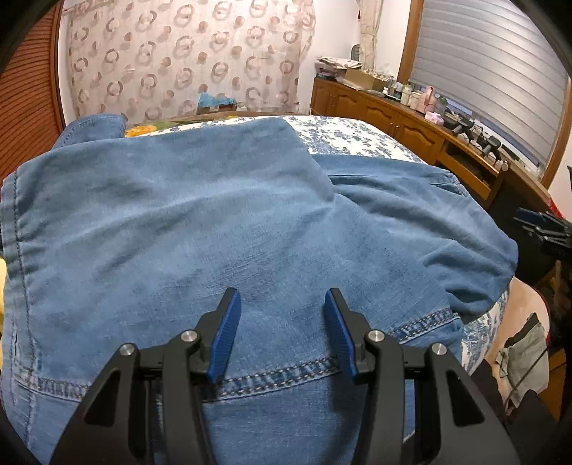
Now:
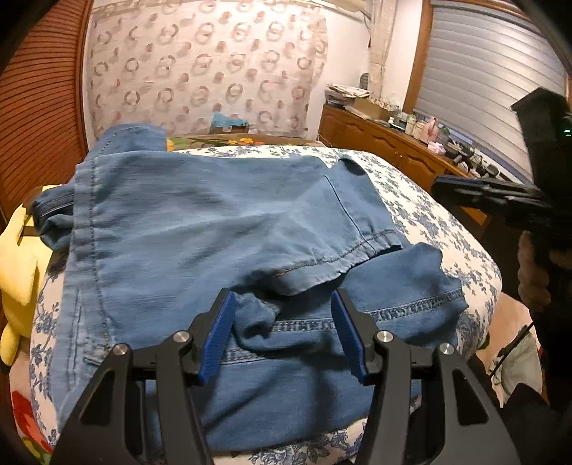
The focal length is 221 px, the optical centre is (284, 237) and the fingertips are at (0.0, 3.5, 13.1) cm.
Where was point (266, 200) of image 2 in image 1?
[205, 181]
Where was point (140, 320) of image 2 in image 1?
[58, 342]
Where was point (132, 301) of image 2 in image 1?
[49, 321]
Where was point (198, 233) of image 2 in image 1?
[114, 233]
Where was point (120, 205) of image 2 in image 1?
[42, 213]
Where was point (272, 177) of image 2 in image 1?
[216, 148]
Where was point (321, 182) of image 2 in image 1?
[285, 151]
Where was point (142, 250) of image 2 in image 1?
[65, 260]
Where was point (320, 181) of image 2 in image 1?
[284, 149]
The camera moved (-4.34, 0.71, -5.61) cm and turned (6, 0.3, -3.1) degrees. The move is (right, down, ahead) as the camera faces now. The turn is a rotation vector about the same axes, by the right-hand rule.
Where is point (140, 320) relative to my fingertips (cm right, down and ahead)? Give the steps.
Same point in image 1: (58, 342)
Lens distortion: too large to triangulate
Depth by eye ≈ 11.4 cm
Right of the camera ≈ -9.4 cm
Down from the camera ≈ 5.4 cm
Offset = (right, down, depth) - fingertips = (-9.4, 5.4, 11.4) - (0.0, 3.5, 13.1) = (-9.4, 1.9, -1.7) cm
Is that point where the fingertips would close? no
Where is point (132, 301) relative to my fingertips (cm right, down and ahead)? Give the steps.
Same point in image 1: (49, 321)
Lens distortion: too large to triangulate
Depth by eye ≈ 12.0 cm
Right of the camera ≈ -10.4 cm
Down from the camera ≈ 4.4 cm
Offset = (right, down, depth) - fingertips = (-10.4, 4.4, 12.0) - (0.0, 3.5, 13.1) = (-10.4, 0.9, -1.1) cm
Is that point where the fingertips would close? no
